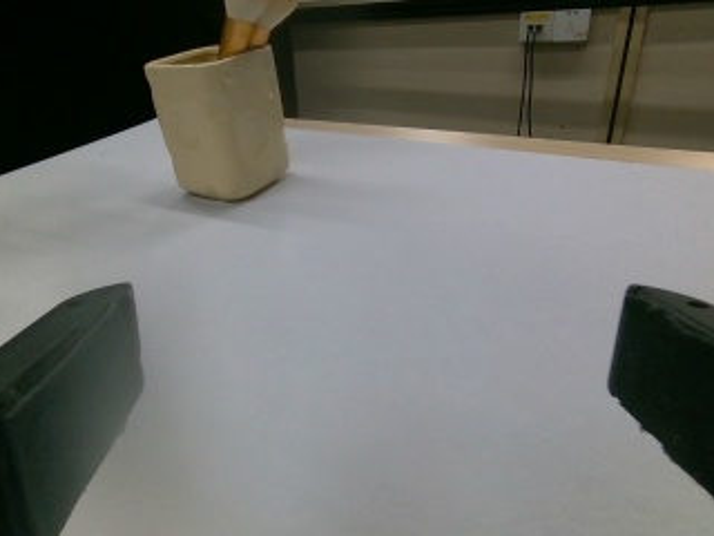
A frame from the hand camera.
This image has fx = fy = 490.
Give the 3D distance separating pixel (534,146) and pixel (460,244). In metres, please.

0.246 metres

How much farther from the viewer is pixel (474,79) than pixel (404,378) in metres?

1.248 metres

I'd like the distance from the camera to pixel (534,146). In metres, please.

0.496 metres

